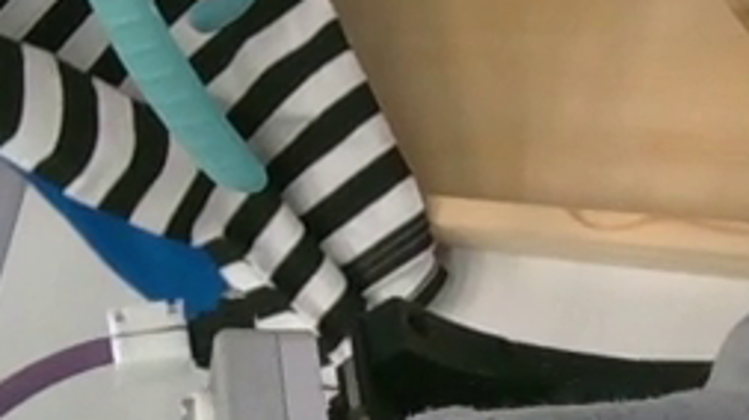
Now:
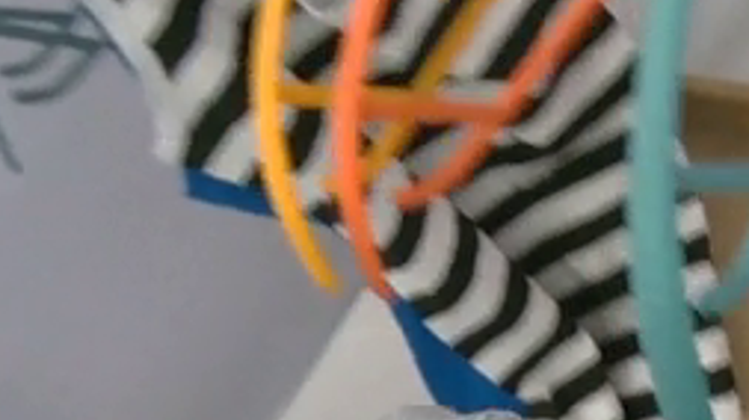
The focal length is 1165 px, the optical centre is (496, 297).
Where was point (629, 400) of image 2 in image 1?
[308, 216]
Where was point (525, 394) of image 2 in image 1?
[198, 239]
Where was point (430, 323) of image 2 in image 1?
[68, 191]
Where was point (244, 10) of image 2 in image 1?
out of view
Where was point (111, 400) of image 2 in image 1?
out of view
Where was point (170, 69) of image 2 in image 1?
out of view
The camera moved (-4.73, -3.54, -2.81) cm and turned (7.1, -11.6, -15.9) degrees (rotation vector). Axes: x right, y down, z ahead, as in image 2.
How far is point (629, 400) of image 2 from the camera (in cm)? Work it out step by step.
Match in image 1: (308, 216)
Lens distortion: small
Corrected for the turn = (308, 216) rotated by (-7.1, 11.6, 15.9) degrees = (552, 344)
Disparity in x = 552 - 629 = -77 px
Pixels from centre = 552 - 496 = 56 px
Depth = (focal length × move right - pixels from centre × move ahead) / disparity = (1165 × (-4.73) - 56 × (-2.81)) / (-77) = (-5510.45 - (-157.36)) / (-77) = -5353.09 / (-77) = 69.5 cm
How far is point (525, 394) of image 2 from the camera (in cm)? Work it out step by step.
Match in image 1: (198, 239)
Lens distortion: small
Corrected for the turn = (198, 239) rotated by (-7.1, 11.6, 15.9) degrees = (444, 337)
Disparity in x = 444 - 525 = -81 px
Pixels from centre = 444 - 496 = -52 px
Depth = (focal length × move right - pixels from centre × move ahead) / disparity = (1165 × (-4.73) - (-52) × (-2.81)) / (-81) = (-5510.45 - 146.12) / (-81) = -5656.57 / (-81) = 69.8 cm
